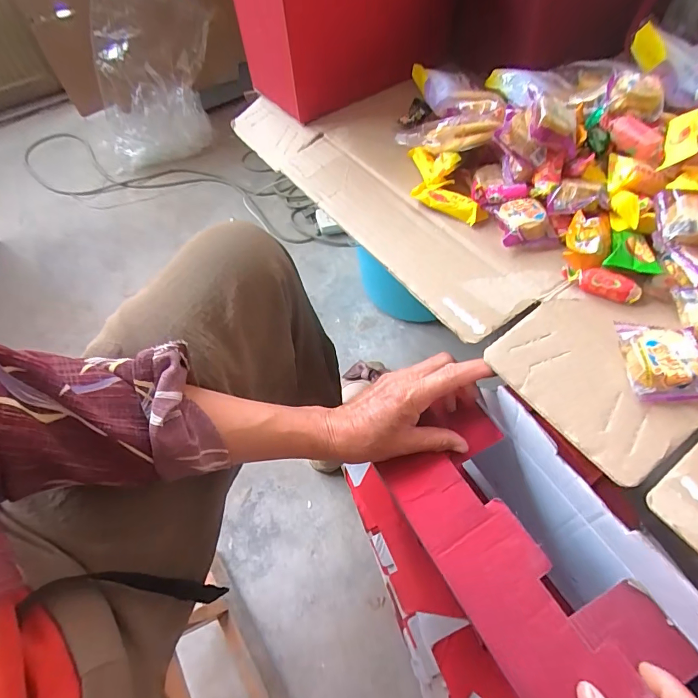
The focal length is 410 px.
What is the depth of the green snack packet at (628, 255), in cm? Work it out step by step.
Opposite edges: (602, 265), (660, 265)
True span ≈ 4.8 cm
Span in the image = 660 - 602 = 58 px
Distance = focal length × true span / span in the image = 410 × 4.8 / 58 = 33.9 cm
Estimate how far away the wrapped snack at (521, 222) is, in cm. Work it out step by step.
Opposite edges: (493, 211), (557, 242)
True span ≈ 6.6 cm
Span in the image = √((557 - 493)² + (242 - 211)²) = 71 px
Distance = focal length × true span / span in the image = 410 × 6.6 / 71 = 38.1 cm
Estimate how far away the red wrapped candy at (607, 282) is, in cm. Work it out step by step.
Opposite edges: (562, 270), (642, 295)
True span ≈ 7.0 cm
Span in the image = √((642 - 562)² + (295 - 270)²) = 84 px
Distance = focal length × true span / span in the image = 410 × 7.0 / 84 = 34.2 cm
